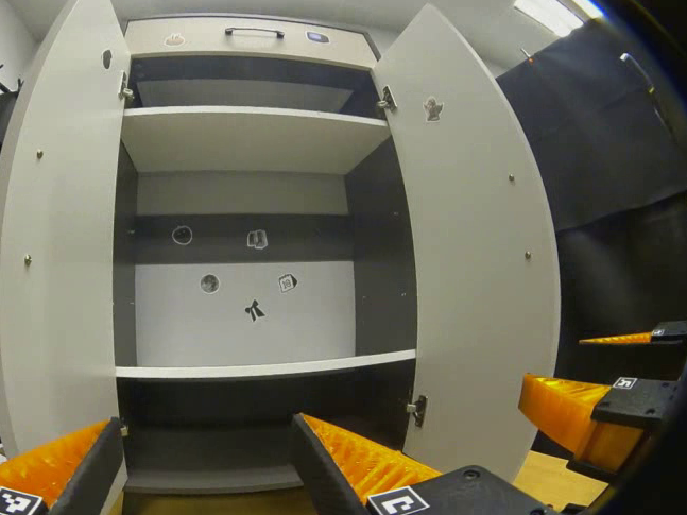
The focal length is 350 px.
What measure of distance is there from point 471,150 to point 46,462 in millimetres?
507

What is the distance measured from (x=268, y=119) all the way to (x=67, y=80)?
0.357 meters

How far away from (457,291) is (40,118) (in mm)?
505

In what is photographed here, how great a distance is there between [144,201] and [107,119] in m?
0.305

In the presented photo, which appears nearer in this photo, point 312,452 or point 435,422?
point 312,452

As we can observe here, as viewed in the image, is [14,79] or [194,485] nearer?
[194,485]

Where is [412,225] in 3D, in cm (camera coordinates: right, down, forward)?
(11.5, -5.8, 54.5)

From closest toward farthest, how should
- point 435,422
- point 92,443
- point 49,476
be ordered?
point 49,476
point 92,443
point 435,422

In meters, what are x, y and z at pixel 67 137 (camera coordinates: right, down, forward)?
(-0.237, -0.136, 0.216)

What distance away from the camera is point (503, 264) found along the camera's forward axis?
0.378 meters

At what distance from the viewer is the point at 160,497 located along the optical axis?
1.310 feet

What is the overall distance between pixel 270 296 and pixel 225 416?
0.299 m

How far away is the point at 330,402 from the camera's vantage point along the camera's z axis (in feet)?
2.221

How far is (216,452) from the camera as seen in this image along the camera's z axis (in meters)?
0.449

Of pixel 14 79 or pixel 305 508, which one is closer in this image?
pixel 305 508

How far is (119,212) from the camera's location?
43.5 centimetres

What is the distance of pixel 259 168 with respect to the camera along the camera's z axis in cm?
70.8

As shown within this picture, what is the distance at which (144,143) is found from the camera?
51.3 centimetres

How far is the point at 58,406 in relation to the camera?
0.579 ft

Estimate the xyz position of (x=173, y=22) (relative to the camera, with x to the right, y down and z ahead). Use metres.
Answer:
(-0.277, -0.567, 0.481)

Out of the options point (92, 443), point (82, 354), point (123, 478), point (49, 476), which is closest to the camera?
point (49, 476)

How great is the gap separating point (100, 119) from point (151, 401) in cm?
57.9

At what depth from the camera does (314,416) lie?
660mm
